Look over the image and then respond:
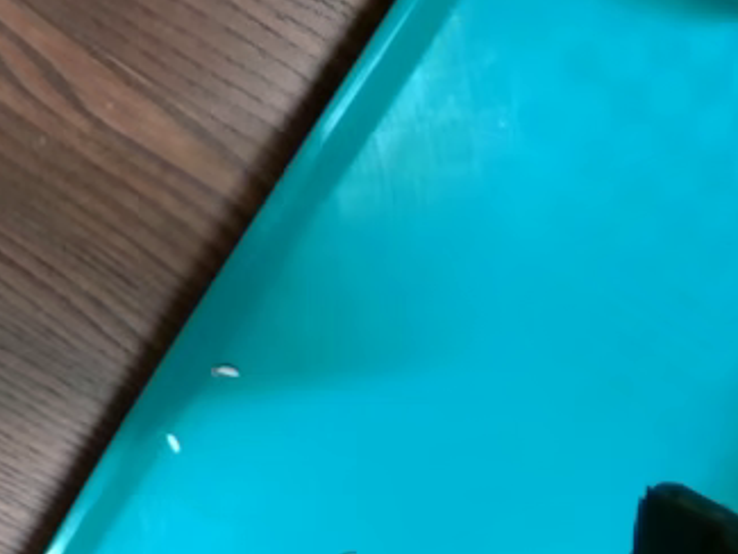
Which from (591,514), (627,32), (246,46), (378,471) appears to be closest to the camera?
(246,46)

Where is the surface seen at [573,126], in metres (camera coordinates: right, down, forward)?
(0.055, -0.041, 0.208)

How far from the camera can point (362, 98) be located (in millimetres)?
187

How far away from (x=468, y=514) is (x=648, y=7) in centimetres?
15.6

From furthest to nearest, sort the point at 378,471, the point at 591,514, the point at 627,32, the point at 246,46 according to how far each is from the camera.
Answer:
the point at 591,514
the point at 378,471
the point at 627,32
the point at 246,46

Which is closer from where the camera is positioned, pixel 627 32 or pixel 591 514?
pixel 627 32

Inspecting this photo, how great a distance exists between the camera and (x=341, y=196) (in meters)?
0.197

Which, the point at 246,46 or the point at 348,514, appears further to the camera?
the point at 348,514

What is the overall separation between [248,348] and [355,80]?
7.7cm

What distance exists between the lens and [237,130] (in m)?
0.187

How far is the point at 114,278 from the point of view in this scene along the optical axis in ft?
0.625

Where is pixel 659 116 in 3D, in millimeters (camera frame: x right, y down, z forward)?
(80, -45, 213)

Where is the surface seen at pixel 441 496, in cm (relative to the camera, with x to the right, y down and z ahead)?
(2.2, 6.7, 23.3)

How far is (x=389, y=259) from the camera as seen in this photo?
0.675 ft

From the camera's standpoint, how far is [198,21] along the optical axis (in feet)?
0.580

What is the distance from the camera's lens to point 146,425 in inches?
7.89

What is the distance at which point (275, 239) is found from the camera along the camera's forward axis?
0.637 feet

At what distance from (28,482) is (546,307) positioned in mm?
157

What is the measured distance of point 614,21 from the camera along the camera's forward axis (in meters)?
0.202

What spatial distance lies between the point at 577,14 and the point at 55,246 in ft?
0.491

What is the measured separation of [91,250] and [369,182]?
75mm

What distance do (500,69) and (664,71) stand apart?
0.156ft

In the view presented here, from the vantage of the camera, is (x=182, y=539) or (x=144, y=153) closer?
(x=144, y=153)
